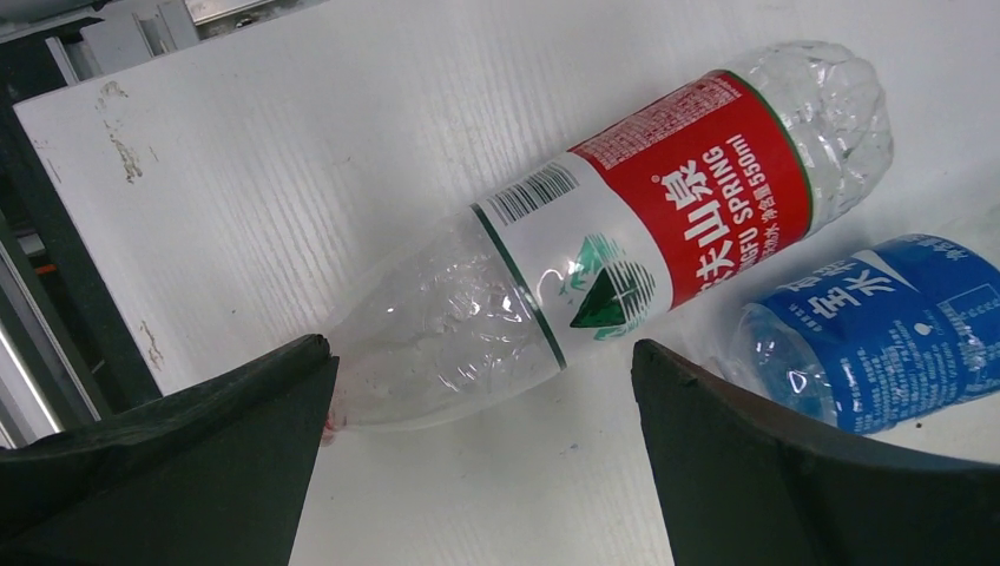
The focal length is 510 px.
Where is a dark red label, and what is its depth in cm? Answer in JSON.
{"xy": [696, 159], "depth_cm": 14.8}
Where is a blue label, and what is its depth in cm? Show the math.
Pixel: (894, 311)
Opposite edges: (867, 250), (922, 414)
Span in the image = √((922 - 867)² + (414 - 250)²) = 173 px
Physical span ≈ 6.1 cm
Depth = focal length × physical span / span in the image = 510 × 6.1 / 173 = 18.0 cm
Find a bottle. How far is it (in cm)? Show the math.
Pixel: (748, 158)
Opposite edges: (550, 162), (639, 324)
Span in the image = √((639 - 550)² + (324 - 162)²) = 185 px
Physical span ≈ 5.8 cm
Depth = focal length × physical span / span in the image = 510 × 5.8 / 185 = 16.0 cm
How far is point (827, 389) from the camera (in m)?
0.171
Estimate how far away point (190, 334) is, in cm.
19.8
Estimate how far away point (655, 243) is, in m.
0.147
